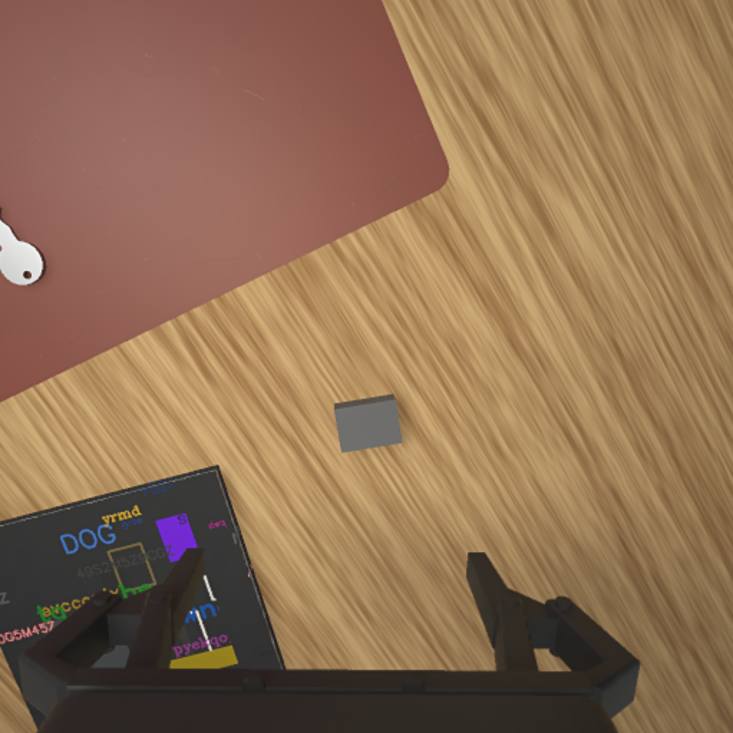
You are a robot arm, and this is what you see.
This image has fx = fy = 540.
Report the point-to-point distance between the book located at (125, 560) and the spot at (702, 578). Answer in cm. Format: JSON -> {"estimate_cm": 31.6}
From where this photo was taken, how far away is the book located at (125, 560) in cm? Format: JSON -> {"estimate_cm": 27.8}
distance from camera to the key located at (13, 248) in cm? Format: JSON -> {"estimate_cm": 25.4}
how far away is the block located at (367, 423) from the camera in this shot
Answer in cm. Format: JSON -> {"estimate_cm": 26.9}
Which of these two is further from the camera: the spot at (702, 578), the spot at (169, 126)? Format: JSON -> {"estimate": "spot at (702, 578)"}
Give me the range from the camera to the spot at (527, 254). Answer in cm. Format: JSON -> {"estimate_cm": 27.0}
What depth would a depth sensor at the camera report for the spot at (181, 91) in cm? Format: JSON -> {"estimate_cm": 24.9}
